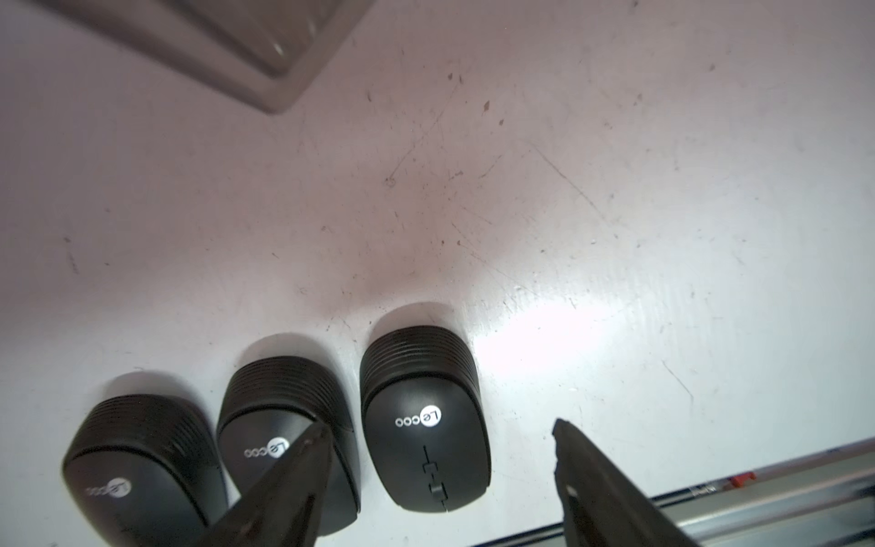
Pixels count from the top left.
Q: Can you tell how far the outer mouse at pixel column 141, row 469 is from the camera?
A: about 5.7 inches
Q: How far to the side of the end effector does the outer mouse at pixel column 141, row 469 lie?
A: left: 5.5 inches
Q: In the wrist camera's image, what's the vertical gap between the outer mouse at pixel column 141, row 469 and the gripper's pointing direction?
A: down: 2.2 inches
